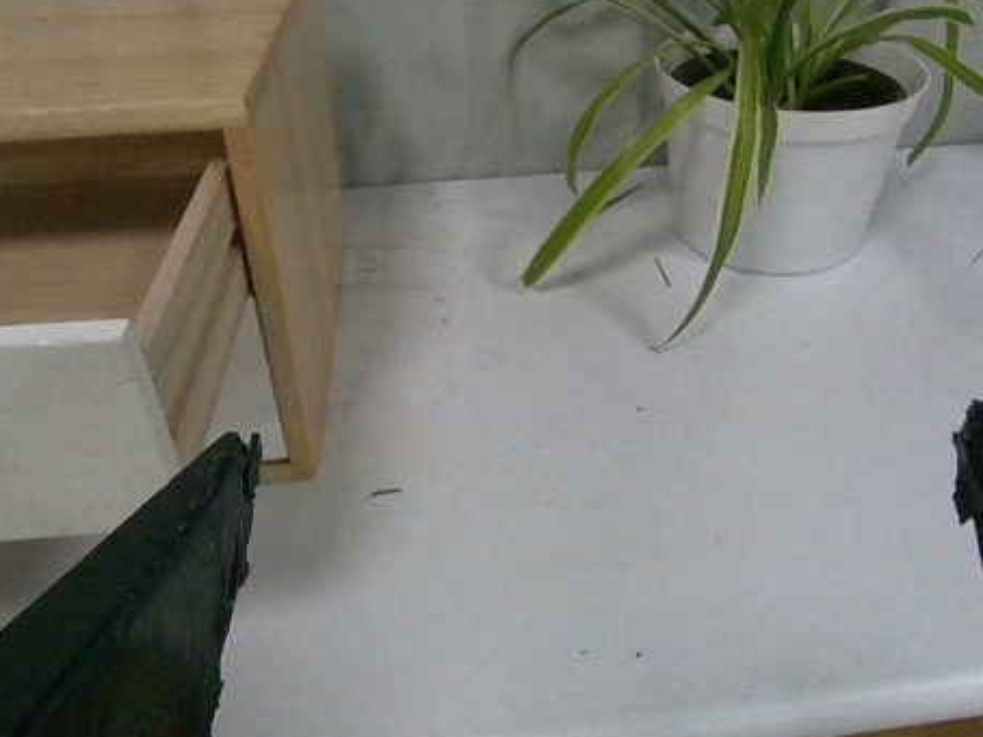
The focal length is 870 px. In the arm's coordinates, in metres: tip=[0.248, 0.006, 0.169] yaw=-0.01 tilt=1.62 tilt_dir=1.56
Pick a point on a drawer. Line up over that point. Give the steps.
Drawer: at (18, 352)
Where the gripper would land: below the image
Error right in the image ≈ -0.126 m
Error up in the image ≈ 0.093 m
Image right, in the arm's axes = (cos(yaw), sin(yaw)) = (cos(-0.01), sin(-0.01)) = (1.000, -0.010)
Image up, in the arm's axes = (-sin(yaw), cos(yaw)) = (0.010, 1.000)
Move = error right · image right + error up · image up = -0.126 · (1.000, -0.010) + 0.093 · (0.010, 1.000) = (-0.125, 0.094) m
Goal = tip + move = (0.248, 0.006) + (-0.125, 0.094) = (0.123, 0.100) m
Distance to move = √((-0.125)² + 0.094²) = 0.156 m
Lined up before moving (within 0.02 m)? 0.156 ≥ 0.02, so no
